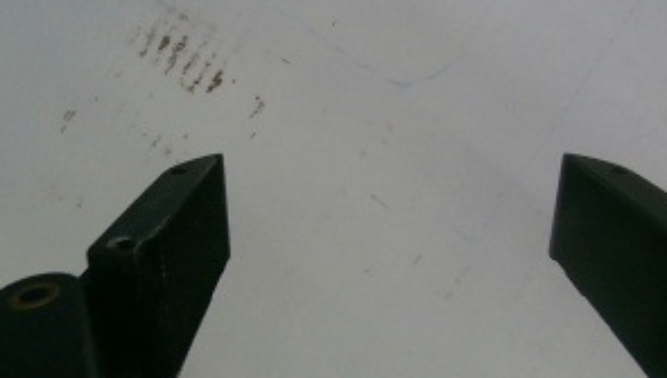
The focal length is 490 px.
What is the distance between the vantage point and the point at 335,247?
0.985 feet

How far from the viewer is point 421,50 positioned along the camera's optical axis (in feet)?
0.980

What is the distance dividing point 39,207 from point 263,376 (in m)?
0.184

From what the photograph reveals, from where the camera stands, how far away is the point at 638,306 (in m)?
0.080

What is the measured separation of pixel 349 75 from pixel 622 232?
0.238m

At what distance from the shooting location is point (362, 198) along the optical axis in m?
0.299

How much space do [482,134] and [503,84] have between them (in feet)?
0.108

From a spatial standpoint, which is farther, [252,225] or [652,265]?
[252,225]

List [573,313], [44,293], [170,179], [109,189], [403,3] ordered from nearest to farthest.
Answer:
[44,293]
[170,179]
[573,313]
[403,3]
[109,189]

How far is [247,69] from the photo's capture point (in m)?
0.313

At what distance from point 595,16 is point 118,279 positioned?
310mm

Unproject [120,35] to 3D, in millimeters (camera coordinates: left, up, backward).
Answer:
(142, 103, -326)

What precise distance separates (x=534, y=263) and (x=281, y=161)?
162 mm

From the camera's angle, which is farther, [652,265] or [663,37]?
[663,37]

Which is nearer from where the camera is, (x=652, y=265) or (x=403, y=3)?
(x=652, y=265)

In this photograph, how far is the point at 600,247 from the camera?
89 mm

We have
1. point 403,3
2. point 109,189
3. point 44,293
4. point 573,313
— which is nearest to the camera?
point 44,293

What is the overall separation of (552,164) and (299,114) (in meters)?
0.155

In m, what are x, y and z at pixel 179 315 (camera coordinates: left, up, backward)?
(0.024, -0.020, -0.080)

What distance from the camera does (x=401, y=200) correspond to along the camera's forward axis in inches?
11.67

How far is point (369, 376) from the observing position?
0.294 m

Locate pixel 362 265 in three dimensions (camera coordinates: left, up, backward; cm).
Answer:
(-1.8, -4.6, -29.8)

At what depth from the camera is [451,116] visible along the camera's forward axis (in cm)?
29.5
